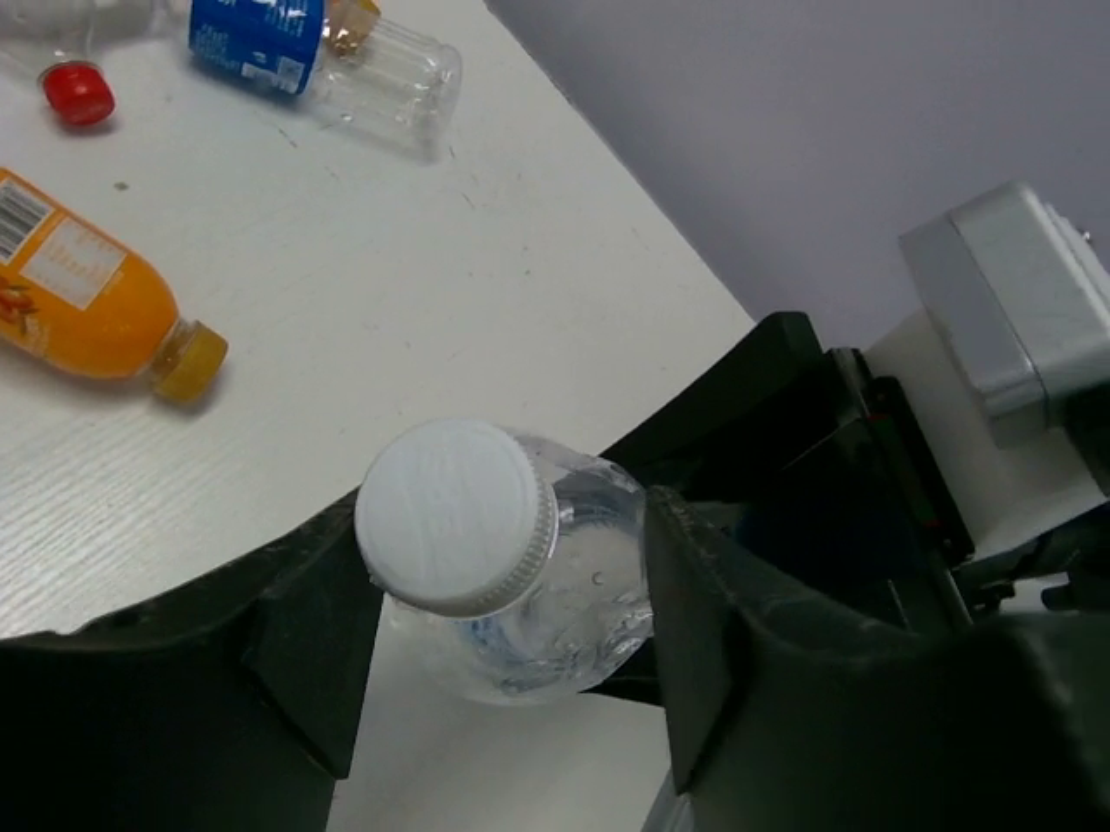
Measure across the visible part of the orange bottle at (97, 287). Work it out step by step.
Actual span ≈ 5.9 cm
Endpoints: (49, 360), (124, 247)
Span in the image = √((124 − 49)² + (360 − 247)²) = 136 px
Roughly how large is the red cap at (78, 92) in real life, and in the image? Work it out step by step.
Actual span ≈ 3.0 cm
Endpoints: (51, 107), (104, 80)
Span in the image = √((104 − 51)² + (107 − 80)²) = 59 px
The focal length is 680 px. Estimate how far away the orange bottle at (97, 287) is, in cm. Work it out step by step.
Distance from the camera = focal length × actual span / span in the image = 680 × 5.9 / 136 = 29.5 cm
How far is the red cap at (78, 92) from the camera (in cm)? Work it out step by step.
Distance from the camera = focal length × actual span / span in the image = 680 × 3.0 / 59 = 34.6 cm
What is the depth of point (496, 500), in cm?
12.0
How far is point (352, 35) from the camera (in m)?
0.47
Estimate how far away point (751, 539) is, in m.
0.21
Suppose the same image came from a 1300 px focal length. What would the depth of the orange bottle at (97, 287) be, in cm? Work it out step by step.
Distance from the camera = focal length × actual span / span in the image = 1300 × 5.9 / 136 = 56.4 cm
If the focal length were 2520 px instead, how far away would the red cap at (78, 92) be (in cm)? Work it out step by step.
Distance from the camera = focal length × actual span / span in the image = 2520 × 3.0 / 59 = 128.1 cm
